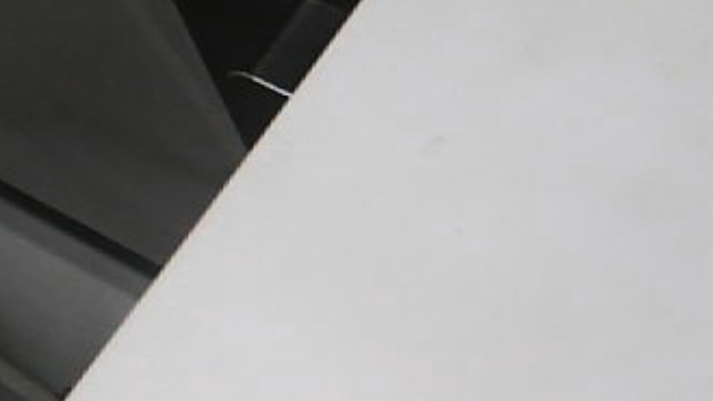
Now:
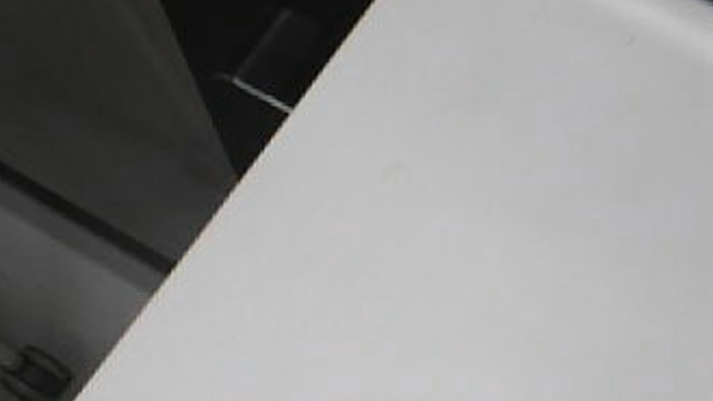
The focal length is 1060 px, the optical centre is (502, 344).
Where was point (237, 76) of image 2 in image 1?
[254, 72]
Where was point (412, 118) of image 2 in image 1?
[461, 82]
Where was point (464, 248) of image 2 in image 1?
[534, 242]
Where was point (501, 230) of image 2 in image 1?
[580, 218]
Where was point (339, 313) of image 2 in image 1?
[374, 332]
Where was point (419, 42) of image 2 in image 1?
out of view
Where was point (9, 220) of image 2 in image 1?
[43, 256]
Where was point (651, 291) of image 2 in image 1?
out of view
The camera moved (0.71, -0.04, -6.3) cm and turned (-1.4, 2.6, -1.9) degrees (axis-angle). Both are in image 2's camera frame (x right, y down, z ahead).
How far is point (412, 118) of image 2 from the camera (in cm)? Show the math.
Match in image 1: (461, 82)
Lens distortion: small
With the camera's turn undone = (461, 82) rotated by (1.4, -2.6, 1.9) degrees = (422, 52)
Shift in y = 52 - 118 = -66 px
Pixels from centre = 52 - 344 = -292 px
Depth = (focal length * move down - pixels from centre * move ahead) / shift = (1060 * (-0.04) - (-292) * (-6.3)) / (-66) = (-42.4 - 1839.6) / (-66) = -1882 / (-66) = 28.5 cm
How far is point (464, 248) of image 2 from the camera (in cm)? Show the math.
Match in image 1: (534, 242)
Lens distortion: small
With the camera's turn undone = (534, 242) rotated by (1.4, -2.6, 1.9) degrees = (490, 216)
Shift in y = 216 - 248 = -32 px
Pixels from centre = 216 - 344 = -128 px
Depth = (focal length * move down - pixels from centre * move ahead) / shift = (1060 * (-0.04) - (-128) * (-6.3)) / (-32) = (-42.4 - 806.4) / (-32) = -848.8 / (-32) = 26.5 cm
